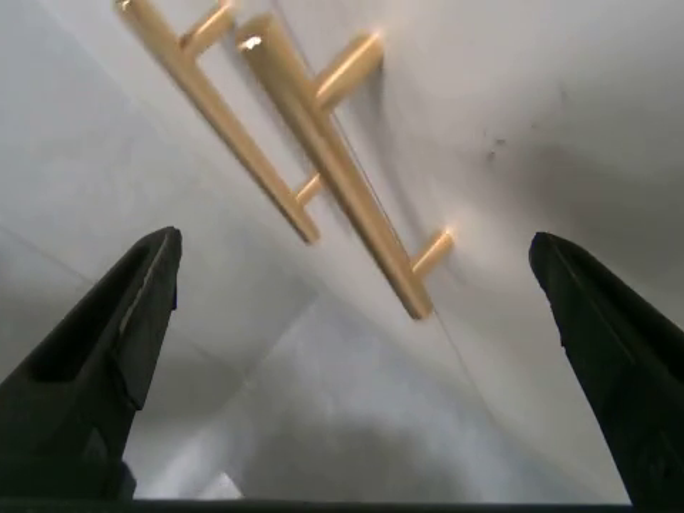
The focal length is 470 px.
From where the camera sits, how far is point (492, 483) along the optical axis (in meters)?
0.66

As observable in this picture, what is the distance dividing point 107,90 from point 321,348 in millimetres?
564

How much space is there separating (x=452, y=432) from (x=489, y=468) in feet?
0.23

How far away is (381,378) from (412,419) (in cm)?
8.7

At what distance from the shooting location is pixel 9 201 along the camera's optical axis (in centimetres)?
50.0

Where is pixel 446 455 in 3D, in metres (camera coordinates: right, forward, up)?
(0.155, 0.701, -0.295)

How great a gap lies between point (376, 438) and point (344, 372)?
0.422 ft

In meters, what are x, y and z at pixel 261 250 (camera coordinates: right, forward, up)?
(-0.132, 0.760, 0.011)

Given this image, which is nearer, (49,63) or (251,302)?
(49,63)

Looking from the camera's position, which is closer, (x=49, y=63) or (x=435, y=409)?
(x=49, y=63)

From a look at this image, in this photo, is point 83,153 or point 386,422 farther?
point 386,422

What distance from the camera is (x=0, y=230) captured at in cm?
50.9

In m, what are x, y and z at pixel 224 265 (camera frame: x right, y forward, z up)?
(-0.185, 0.732, -0.014)

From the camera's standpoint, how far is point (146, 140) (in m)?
0.56

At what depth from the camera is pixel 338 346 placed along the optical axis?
2.841ft

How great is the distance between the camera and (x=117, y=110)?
1.704ft

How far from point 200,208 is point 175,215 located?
0.113ft

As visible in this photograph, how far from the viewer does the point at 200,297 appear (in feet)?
2.42

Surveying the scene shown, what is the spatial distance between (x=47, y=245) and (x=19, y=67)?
0.21m

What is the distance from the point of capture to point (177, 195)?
624 millimetres

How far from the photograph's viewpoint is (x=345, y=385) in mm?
827
